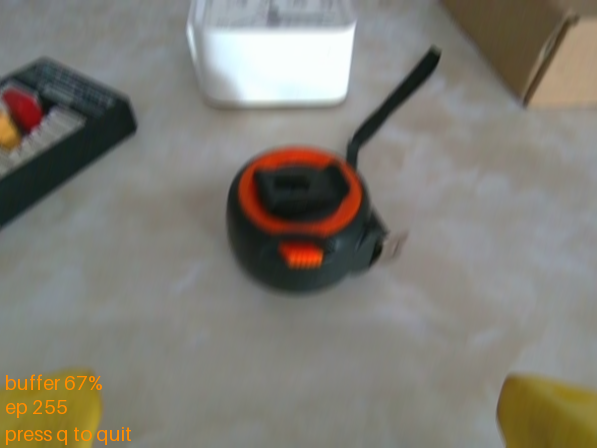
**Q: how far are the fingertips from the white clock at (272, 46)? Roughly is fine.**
7 inches

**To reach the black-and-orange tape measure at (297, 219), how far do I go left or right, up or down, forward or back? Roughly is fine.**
left: 0 inches, up: 1 inch and forward: 2 inches

